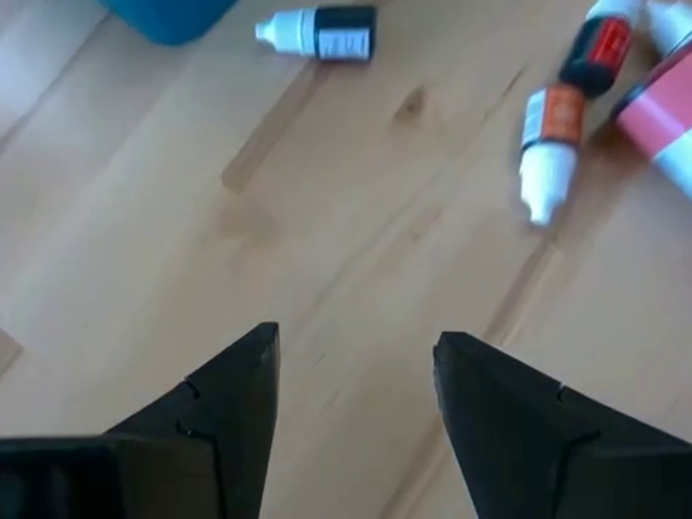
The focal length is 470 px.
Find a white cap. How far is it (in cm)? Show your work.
Pixel: (549, 157)
Endpoints: (547, 143), (547, 222)
Apparent span = 222 − 143 = 79 px
True span ≈ 2.7 cm
Distance = focal length × true span ÷ apparent span = 470 × 2.7 ÷ 79 = 16.1 cm
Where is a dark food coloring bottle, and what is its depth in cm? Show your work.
Pixel: (329, 33)
Endpoints: (255, 33), (375, 33)
Apparent span = 375 − 255 = 120 px
True span ≈ 4.8 cm
Distance = focal length × true span ÷ apparent span = 470 × 4.8 ÷ 120 = 18.8 cm
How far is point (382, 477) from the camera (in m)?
0.154
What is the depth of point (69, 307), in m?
0.179
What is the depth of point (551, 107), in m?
0.160
